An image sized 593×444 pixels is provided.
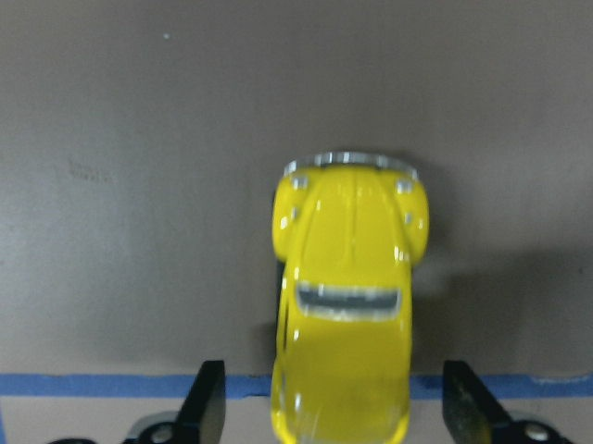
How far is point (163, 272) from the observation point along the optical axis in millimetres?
164

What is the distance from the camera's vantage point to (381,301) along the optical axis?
129 millimetres

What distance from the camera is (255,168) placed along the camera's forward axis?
15.5cm

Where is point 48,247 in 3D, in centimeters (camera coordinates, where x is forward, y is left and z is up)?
(16.6, 9.8, -1.0)

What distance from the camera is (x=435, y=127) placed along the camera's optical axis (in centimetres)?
14.8

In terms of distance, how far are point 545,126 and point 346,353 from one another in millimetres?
102

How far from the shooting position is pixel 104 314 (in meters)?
0.169

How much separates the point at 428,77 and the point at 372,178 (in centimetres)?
4.2

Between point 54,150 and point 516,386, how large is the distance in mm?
195

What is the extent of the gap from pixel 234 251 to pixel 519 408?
0.409 feet

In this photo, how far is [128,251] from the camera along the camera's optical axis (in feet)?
0.538

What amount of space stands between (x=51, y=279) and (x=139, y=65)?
9.0 cm

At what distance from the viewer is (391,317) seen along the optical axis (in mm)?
129

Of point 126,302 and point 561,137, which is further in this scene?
point 126,302

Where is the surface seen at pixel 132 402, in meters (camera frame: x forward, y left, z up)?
(0.175, 0.069, -0.074)

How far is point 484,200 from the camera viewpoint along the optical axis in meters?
0.152

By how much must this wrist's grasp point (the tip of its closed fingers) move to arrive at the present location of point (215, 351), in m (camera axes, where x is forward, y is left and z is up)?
(0.008, 0.045, 0.007)

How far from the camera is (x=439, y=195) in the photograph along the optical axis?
0.500ft

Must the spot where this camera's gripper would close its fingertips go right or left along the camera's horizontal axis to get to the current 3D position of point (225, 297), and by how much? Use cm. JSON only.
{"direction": "left", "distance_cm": 4.1}

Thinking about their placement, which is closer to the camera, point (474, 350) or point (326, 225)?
point (326, 225)

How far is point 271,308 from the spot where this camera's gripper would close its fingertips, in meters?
0.034

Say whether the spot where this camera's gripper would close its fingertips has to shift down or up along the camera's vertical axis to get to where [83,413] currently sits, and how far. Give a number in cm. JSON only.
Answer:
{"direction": "down", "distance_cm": 2.1}

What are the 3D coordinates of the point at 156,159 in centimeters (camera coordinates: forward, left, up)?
(15.7, 5.3, 2.3)

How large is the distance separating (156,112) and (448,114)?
0.338ft
